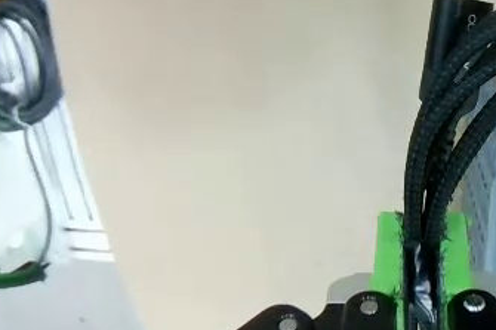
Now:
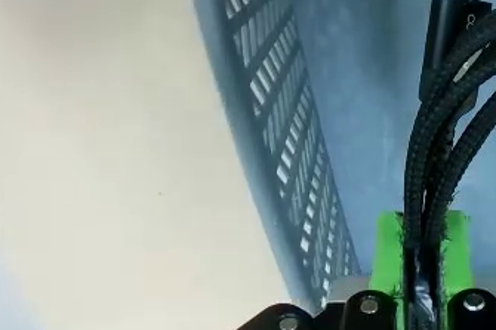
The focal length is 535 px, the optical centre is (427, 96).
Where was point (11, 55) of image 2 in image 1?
[199, 141]
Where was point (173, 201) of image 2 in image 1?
[326, 272]
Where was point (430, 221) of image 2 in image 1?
on the gripper
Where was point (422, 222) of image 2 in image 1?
on the gripper
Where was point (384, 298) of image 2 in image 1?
on the gripper
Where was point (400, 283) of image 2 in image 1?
on the gripper
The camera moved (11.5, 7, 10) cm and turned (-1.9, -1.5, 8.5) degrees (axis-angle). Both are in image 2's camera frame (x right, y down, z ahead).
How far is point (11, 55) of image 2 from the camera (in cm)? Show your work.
Same point in image 1: (199, 141)
Lens distortion: too large to triangulate
Depth by eye ≈ 26.4 cm
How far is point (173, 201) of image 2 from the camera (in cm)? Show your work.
Same point in image 1: (326, 272)
Lens distortion: too large to triangulate
Depth by eye ≈ 31.7 cm
